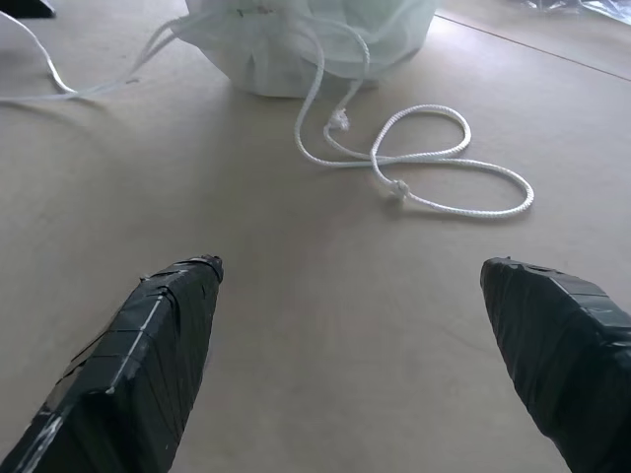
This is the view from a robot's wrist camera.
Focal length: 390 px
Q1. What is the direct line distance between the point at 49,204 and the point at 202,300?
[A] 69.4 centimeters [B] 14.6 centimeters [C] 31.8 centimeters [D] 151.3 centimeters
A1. B

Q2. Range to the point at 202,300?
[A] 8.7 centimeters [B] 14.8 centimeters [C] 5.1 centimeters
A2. A

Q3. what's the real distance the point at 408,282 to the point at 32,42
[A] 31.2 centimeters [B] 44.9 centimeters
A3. A

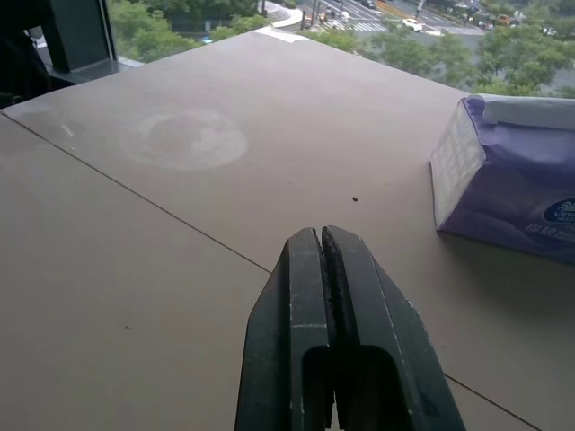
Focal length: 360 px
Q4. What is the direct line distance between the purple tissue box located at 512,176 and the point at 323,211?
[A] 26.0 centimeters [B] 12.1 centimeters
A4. B

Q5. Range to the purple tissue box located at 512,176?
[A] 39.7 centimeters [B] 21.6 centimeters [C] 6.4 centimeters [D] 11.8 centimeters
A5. B

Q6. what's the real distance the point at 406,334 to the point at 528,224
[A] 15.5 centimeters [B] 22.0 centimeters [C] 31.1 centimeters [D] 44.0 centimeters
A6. B

